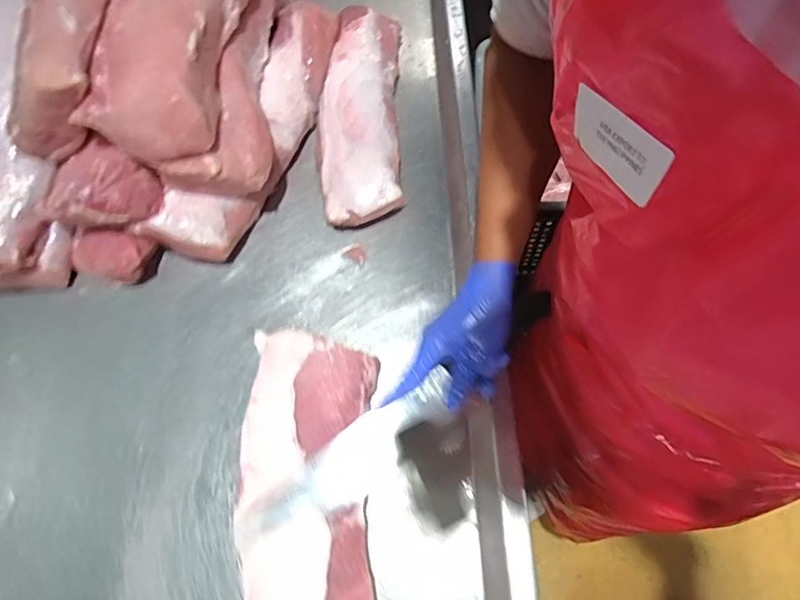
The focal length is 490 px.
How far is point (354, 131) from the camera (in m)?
0.66
